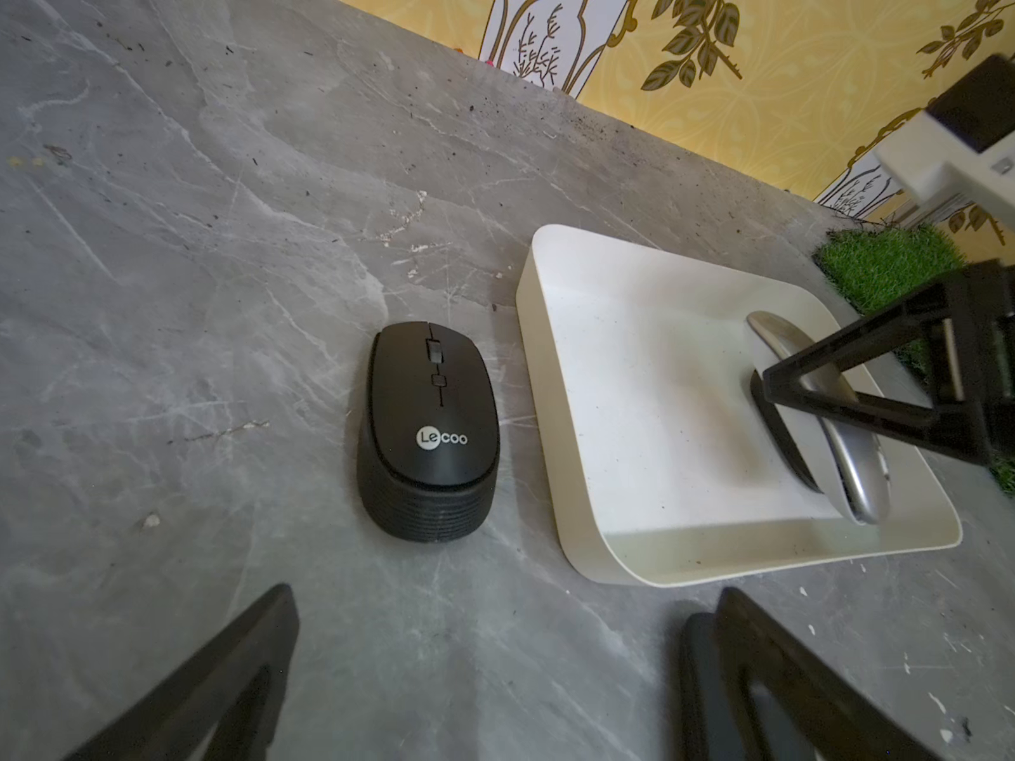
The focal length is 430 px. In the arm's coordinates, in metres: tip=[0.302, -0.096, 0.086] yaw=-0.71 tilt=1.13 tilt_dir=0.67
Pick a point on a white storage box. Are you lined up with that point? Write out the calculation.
White storage box: pixel (682, 503)
Going straight down, the gripper lands at: (414, 644)
Offset right in the picture ≈ 0.144 m
Offset up in the picture ≈ 0.069 m
Picture right, in the arm's axes = (cos(yaw), sin(yaw)) = (cos(-0.71), sin(-0.71)) = (0.758, -0.652)
Picture up, in the arm's axes = (-sin(yaw), cos(yaw)) = (0.652, 0.758)
Move = offset right · picture right + offset up · picture up = 0.144 · (0.758, -0.652) + 0.069 · (0.652, 0.758) = (0.154, -0.042) m
Goal = tip + move = (0.302, -0.096) + (0.154, -0.042) = (0.456, -0.138) m
Length of the move = √(0.154² + (-0.042)²) = 0.160 m
Lined up (within 0.02 m)? 0.160 ≥ 0.02, so no
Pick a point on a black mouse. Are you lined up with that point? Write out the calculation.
Black mouse: pixel (429, 432)
Going straight down, the gripper lands at: (414, 644)
Offset right in the picture ≈ -0.009 m (measured parallel to the ground, though from here the point appears right of the landing spot)
Offset up in the picture ≈ 0.065 m
Picture right, in the arm's axes = (cos(yaw), sin(yaw)) = (cos(-0.71), sin(-0.71)) = (0.758, -0.652)
Picture up, in the arm's axes = (-sin(yaw), cos(yaw)) = (0.652, 0.758)
Move = offset right · picture right + offset up · picture up = -0.009 · (0.758, -0.652) + 0.065 · (0.652, 0.758) = (0.036, 0.055) m
Goal = tip + move = (0.302, -0.096) + (0.036, 0.055) = (0.338, -0.041) m
Length of the move = √(0.036² + 0.055²) = 0.066 m
Lined up (within 0.02 m)? 0.066 ≥ 0.02, so no
